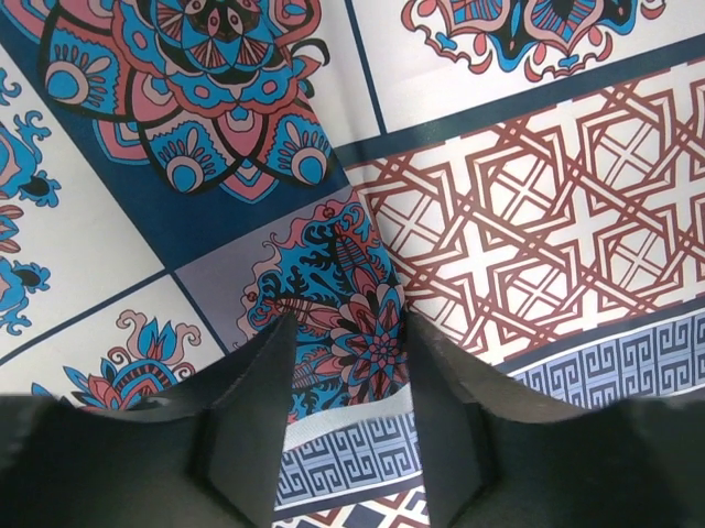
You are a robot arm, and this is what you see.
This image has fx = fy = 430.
- The spot at pixel column 322, row 463 is how far from the spot at pixel column 249, row 78, in centimetres? Just the number.
= 14.3
- The spot at pixel column 316, row 81 is how far from the spot at pixel column 689, row 255, in centimetres? Just the number.
= 14.1
- The spot at pixel column 402, row 398 is how far from the spot at pixel column 348, row 460, in centimetres? Just the number.
= 3.6
- How far into the scene is the spot at pixel column 689, row 255, counting from the camera, in centimetres? Just the number.
= 15.2
- am i right that the spot at pixel column 348, row 460 is further from camera than the spot at pixel column 316, row 81
= yes
- what is distance of the spot at pixel column 249, row 78 to the camera
Answer in centimetres. Just the number.
= 12.3
- Please tell me the depth of the spot at pixel column 322, row 463 as seen from the camera. Answer in centimetres. Just the number.
= 17.3
